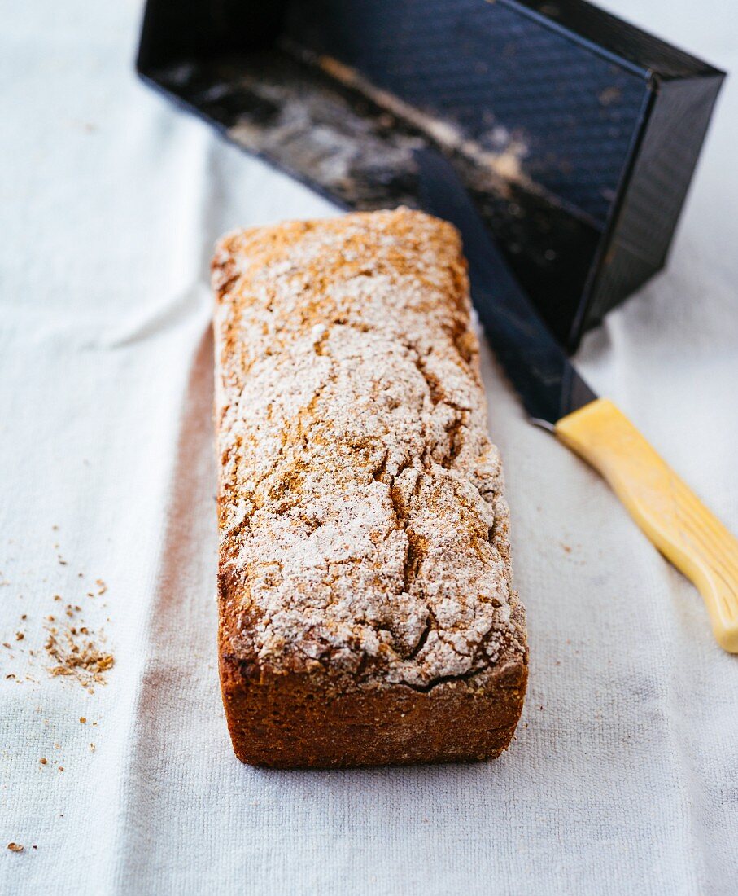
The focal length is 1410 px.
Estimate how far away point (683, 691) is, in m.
0.510
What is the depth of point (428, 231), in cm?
57.8
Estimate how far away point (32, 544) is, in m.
0.536
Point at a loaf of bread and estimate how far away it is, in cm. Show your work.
Position in the image: (360, 500)
Edge pixels: (334, 222), (383, 760)
Size in pixels = √((383 − 334)² + (760 − 222)²) = 540 px
True size ≈ 18.5 cm
Depth = focal length × true size / size in pixels = 1410 × 18.5 / 540 = 48.3 cm
